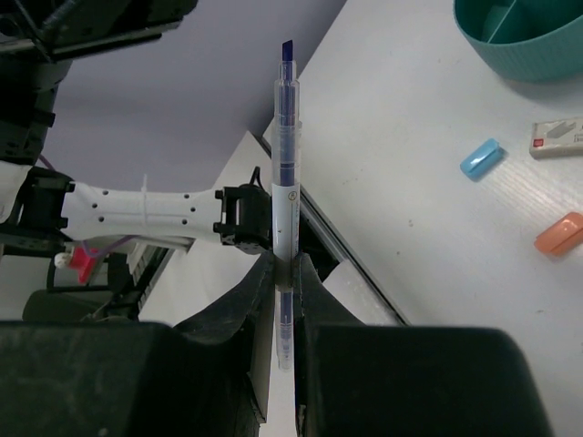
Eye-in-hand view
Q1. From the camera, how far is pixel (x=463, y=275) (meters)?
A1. 0.38 meters

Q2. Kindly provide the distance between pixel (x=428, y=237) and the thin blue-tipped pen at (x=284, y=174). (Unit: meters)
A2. 0.34 meters

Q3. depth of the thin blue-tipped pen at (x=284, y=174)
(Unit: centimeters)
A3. 12 centimeters

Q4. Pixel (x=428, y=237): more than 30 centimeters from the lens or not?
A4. yes

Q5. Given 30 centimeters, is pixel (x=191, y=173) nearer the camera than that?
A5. no

